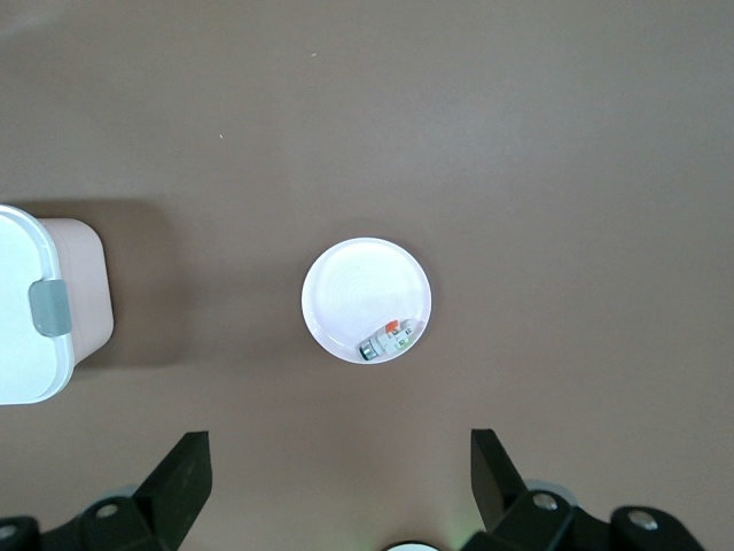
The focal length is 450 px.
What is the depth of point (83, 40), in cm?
59.3
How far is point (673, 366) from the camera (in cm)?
64.9
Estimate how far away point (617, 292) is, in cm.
63.1
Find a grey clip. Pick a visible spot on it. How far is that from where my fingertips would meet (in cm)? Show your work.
Where the fingertips would meet: at (340, 439), depth ≈ 16.4 cm
Grey clip: at (48, 309), depth ≈ 50.0 cm
Ahead = object depth - fingertip depth = 50.0 - 16.4 = 33.6 cm
Right of the fingertips ≈ -35.4 cm
Down from the fingertips ≈ -2.3 cm
Distance = sqrt(ahead^2 + right^2 + down^2) = sqrt(33.6^2 + (-35.4)^2 + (-2.3)^2) = 48.9 cm
